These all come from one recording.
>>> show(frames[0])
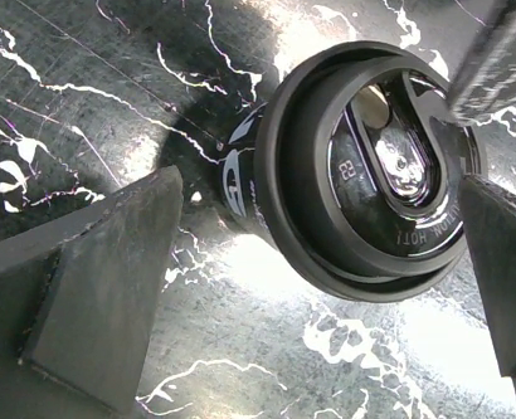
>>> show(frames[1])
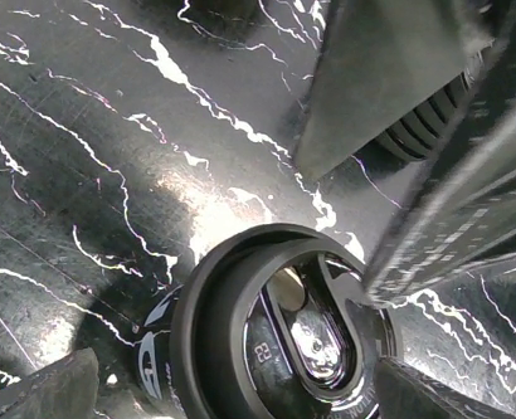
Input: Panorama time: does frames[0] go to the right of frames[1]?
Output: no
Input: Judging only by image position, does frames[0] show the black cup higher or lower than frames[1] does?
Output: higher
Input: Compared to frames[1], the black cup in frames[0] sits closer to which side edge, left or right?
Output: right
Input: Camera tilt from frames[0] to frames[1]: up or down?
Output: up
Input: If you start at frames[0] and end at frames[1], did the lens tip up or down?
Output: up
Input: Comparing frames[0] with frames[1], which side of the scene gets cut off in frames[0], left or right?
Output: right
